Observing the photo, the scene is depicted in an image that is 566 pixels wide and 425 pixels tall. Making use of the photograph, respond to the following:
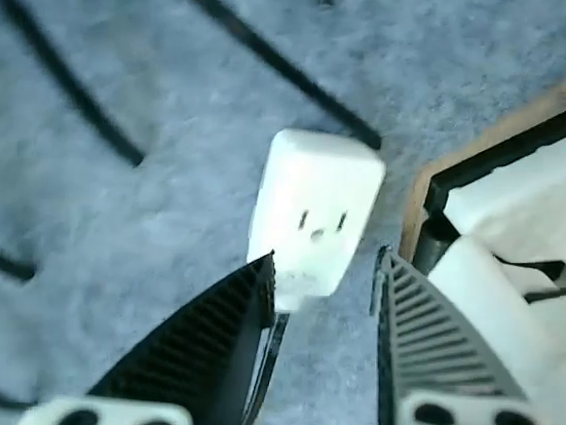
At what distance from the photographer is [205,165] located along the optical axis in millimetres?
149

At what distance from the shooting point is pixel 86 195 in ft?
0.487

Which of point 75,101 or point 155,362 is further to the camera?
point 75,101

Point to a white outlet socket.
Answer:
[315,205]

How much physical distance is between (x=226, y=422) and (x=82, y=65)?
10.0 centimetres

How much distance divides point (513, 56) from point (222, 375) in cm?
12.8

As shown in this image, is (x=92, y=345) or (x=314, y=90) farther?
(x=92, y=345)

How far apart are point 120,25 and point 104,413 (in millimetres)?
98

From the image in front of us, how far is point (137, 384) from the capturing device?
3.37 inches

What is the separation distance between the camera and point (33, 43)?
12.5 cm

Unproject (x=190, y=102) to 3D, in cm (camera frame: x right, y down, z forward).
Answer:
(-2.7, -3.3, 13.9)

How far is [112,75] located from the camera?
13.2 centimetres

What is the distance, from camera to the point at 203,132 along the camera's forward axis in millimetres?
144

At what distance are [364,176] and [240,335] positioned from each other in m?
0.061

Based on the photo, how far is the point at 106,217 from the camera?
6.02 inches

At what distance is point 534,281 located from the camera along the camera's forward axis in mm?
155

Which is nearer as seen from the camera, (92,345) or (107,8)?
(107,8)

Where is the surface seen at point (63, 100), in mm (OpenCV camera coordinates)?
(-62, -32, 134)
